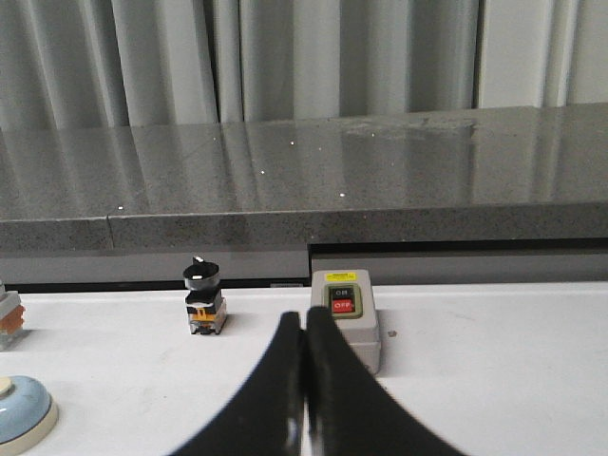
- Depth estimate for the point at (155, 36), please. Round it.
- 108 cm.
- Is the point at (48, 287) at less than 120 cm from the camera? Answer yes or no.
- Yes.
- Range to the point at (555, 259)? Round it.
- 51 cm.
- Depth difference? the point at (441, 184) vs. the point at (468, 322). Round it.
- 10 cm.
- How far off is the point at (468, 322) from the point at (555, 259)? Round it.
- 14 cm.
